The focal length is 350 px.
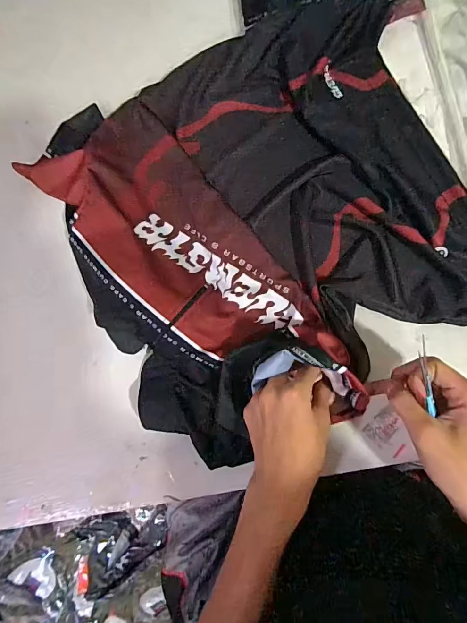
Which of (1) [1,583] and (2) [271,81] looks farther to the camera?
(1) [1,583]

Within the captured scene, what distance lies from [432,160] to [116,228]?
380 millimetres

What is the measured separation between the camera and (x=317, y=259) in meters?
0.393

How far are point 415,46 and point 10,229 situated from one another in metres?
0.584

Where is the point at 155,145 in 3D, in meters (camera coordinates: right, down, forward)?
(-0.097, -0.212, 0.438)

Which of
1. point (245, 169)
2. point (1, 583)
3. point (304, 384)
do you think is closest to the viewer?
point (304, 384)

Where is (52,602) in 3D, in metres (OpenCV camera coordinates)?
(-0.448, 0.719, 0.961)

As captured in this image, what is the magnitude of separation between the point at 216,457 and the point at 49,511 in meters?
0.201

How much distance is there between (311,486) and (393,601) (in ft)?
0.502

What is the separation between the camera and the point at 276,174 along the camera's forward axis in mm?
413

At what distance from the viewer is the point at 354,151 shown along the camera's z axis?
398 mm

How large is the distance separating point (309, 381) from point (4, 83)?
0.589m

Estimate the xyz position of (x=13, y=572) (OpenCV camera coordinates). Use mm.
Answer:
(-547, 649, 967)

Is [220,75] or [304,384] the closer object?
[304,384]

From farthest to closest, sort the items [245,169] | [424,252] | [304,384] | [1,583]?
[1,583]
[245,169]
[424,252]
[304,384]

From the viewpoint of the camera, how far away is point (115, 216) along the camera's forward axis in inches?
16.51

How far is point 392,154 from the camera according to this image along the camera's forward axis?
0.394m

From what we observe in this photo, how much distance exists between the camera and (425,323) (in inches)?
14.81

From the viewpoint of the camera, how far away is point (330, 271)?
39.2 cm

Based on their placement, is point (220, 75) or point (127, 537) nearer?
point (220, 75)

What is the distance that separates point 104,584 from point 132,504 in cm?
81.8

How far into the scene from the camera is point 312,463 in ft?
1.017

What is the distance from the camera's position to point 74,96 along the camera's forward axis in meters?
0.492
